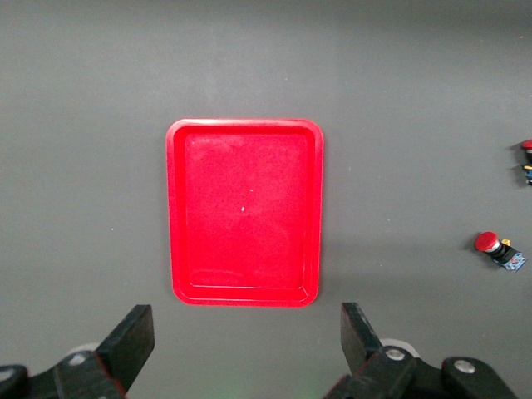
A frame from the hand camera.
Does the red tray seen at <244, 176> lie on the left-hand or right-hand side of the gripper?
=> left
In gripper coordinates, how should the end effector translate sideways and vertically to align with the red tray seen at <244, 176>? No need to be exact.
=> left 3 cm, up 7 cm
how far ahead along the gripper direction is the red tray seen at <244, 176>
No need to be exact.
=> 42 cm
